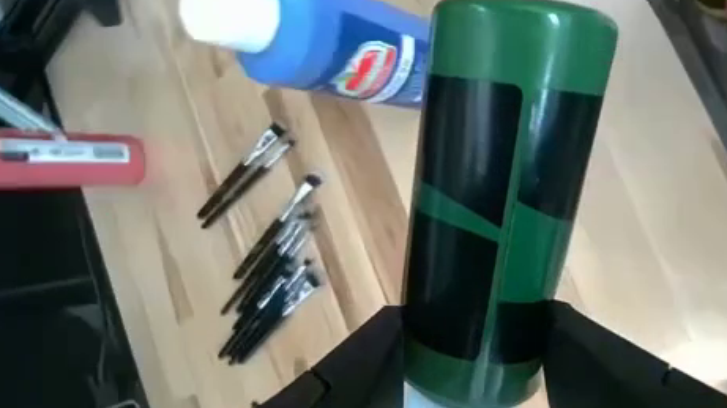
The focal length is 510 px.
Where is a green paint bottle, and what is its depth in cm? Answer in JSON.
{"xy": [521, 46], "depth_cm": 8.4}
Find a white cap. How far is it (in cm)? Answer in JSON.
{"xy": [229, 3], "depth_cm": 18.3}
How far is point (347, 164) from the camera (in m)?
0.370
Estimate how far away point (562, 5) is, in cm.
8.5
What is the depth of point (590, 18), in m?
0.085
